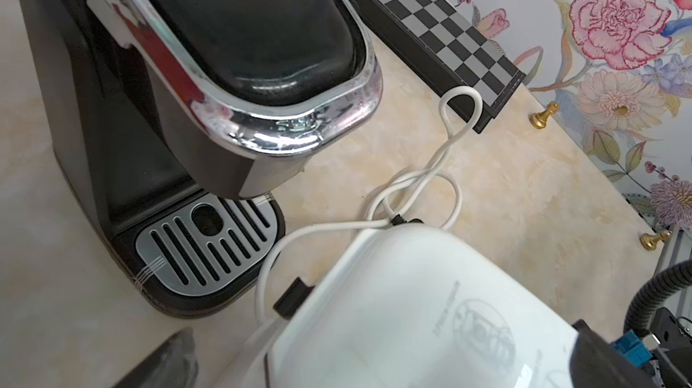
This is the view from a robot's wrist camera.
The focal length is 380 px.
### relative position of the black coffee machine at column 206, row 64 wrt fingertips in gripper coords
0.064 m to the left, 0.048 m up, 0.071 m forward.

